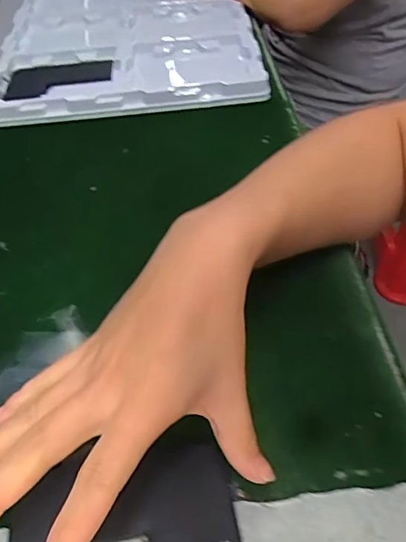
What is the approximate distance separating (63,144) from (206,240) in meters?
0.264

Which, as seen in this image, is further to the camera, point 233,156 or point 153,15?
point 153,15

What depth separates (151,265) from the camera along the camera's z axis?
0.242 m

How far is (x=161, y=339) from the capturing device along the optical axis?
0.206m

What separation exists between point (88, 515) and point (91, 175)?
29.4 centimetres

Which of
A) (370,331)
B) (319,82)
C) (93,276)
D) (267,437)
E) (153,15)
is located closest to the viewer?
(267,437)

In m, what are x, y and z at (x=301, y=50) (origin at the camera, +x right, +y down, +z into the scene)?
(0.152, -0.341, 0.762)

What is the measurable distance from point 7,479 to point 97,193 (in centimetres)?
25.1

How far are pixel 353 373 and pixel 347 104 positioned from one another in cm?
63.3

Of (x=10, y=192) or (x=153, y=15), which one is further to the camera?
(x=153, y=15)

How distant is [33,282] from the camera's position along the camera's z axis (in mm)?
327

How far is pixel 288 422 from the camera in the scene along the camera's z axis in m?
0.255

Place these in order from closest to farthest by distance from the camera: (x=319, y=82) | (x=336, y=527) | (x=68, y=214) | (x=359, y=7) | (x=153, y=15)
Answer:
1. (x=336, y=527)
2. (x=68, y=214)
3. (x=153, y=15)
4. (x=359, y=7)
5. (x=319, y=82)

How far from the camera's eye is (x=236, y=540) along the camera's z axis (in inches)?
8.60

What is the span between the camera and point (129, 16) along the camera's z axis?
22.33 inches

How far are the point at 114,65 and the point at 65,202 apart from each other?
0.205 metres

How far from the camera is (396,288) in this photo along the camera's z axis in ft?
3.874

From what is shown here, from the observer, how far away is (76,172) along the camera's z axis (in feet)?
1.354

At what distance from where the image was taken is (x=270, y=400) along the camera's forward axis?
26.1 centimetres

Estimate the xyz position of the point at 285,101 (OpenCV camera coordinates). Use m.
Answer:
(0.078, -0.161, 0.465)

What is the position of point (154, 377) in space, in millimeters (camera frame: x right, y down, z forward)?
(-21, 46, 201)

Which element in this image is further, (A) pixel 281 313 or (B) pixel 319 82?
(B) pixel 319 82

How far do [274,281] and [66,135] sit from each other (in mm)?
262
